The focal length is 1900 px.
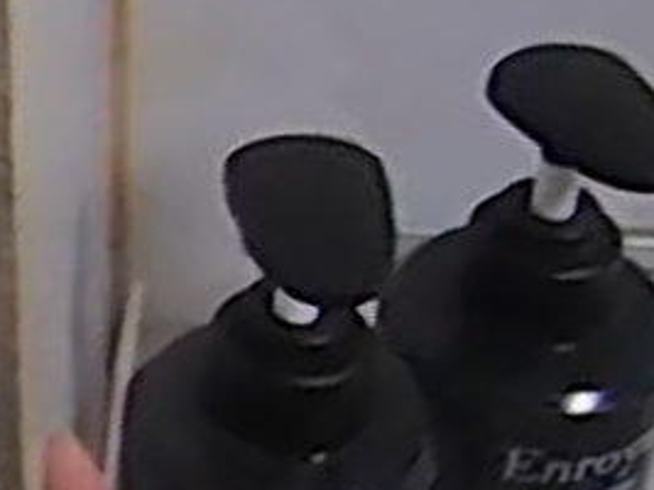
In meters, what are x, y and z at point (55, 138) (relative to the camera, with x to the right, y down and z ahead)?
(-0.085, -0.034, 0.591)

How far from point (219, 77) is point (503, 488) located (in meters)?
0.194

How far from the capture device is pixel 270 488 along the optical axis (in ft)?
1.321

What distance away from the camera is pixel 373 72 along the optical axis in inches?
23.05

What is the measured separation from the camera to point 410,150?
0.584 meters

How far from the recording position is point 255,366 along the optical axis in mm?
401

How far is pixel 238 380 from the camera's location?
402mm

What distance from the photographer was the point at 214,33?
580 mm

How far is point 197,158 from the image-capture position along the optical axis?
60.1cm

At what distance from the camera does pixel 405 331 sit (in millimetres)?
433

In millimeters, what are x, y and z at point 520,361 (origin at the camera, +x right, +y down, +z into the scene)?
(43, 26, 435)

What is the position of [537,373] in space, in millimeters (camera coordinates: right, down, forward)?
(47, 29, 436)

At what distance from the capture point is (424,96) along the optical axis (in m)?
0.580
